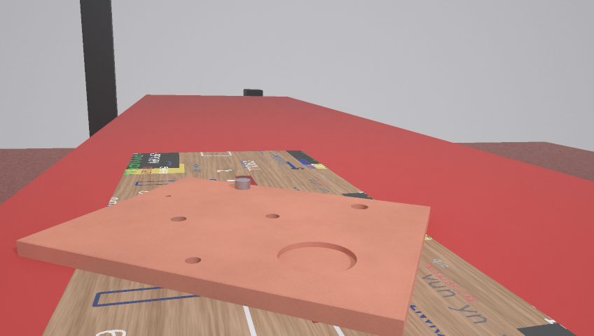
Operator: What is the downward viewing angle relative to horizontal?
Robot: 12 deg
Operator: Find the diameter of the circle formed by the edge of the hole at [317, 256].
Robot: 4.1 centimetres
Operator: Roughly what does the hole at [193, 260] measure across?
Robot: 0.8 centimetres
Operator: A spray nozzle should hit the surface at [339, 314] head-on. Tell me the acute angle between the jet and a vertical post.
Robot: 90 deg
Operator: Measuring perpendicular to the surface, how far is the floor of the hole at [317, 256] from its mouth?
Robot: 0.3 centimetres
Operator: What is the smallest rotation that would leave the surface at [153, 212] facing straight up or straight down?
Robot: 0 deg
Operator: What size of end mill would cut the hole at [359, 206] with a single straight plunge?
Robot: 1.2 centimetres
